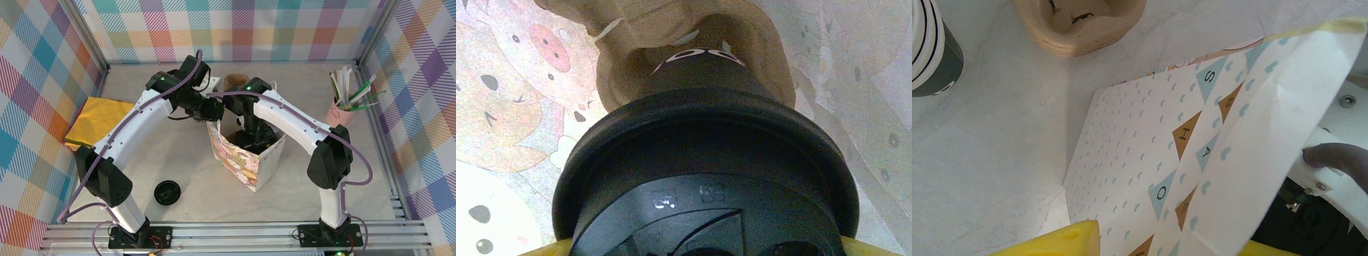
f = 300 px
Gripper-frame vertical error to the takeout coffee near (704, 216) in centimeters? Round it. Answer in JSON. Count down as positive.
Answer:
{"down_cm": -3}
